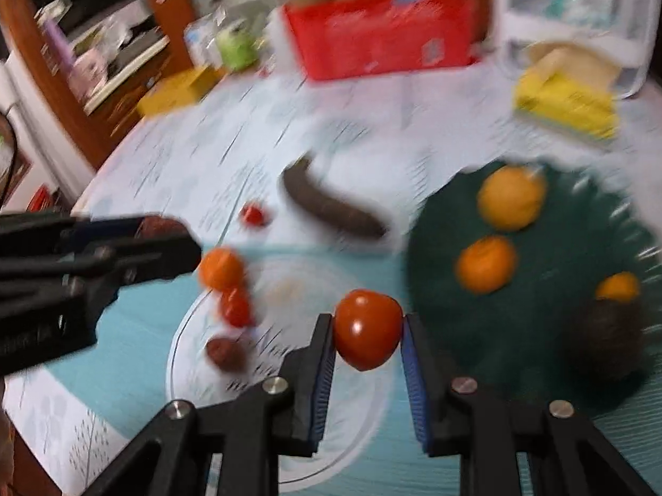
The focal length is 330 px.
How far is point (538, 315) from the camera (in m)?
0.212
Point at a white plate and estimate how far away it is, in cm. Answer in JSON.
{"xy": [291, 289], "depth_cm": 26.9}
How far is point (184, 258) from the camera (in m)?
0.116
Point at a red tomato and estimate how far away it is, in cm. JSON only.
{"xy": [367, 319], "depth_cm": 10.5}
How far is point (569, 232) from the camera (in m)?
0.247
